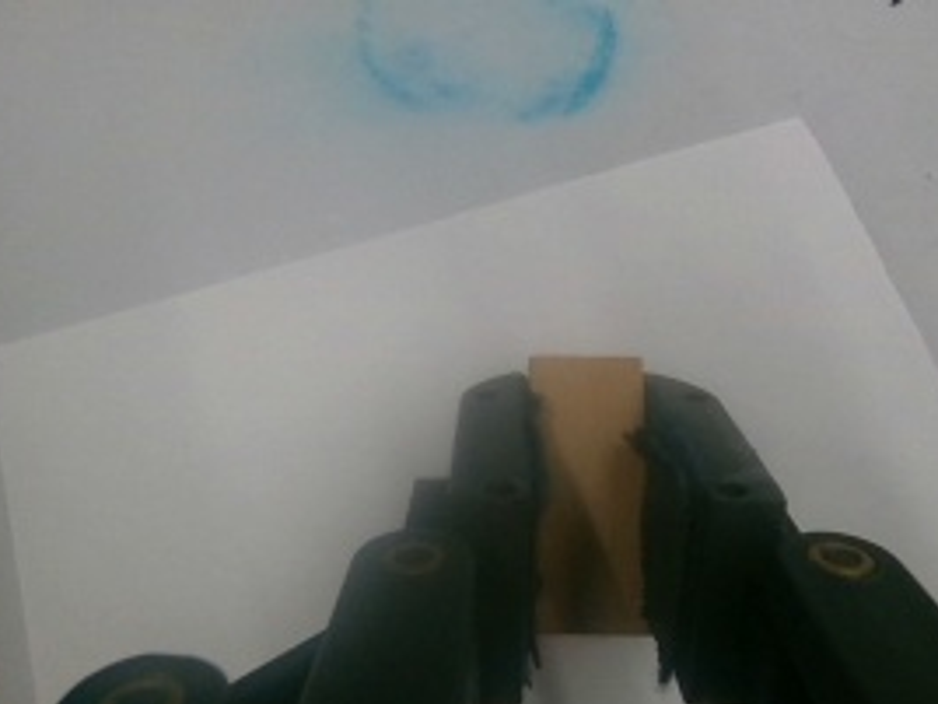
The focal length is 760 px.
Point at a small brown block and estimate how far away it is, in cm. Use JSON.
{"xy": [586, 502], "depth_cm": 9.5}
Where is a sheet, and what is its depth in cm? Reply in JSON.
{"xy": [306, 436], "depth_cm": 11.8}
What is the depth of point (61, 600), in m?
0.110
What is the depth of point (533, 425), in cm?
9.6
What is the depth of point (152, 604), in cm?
11.0
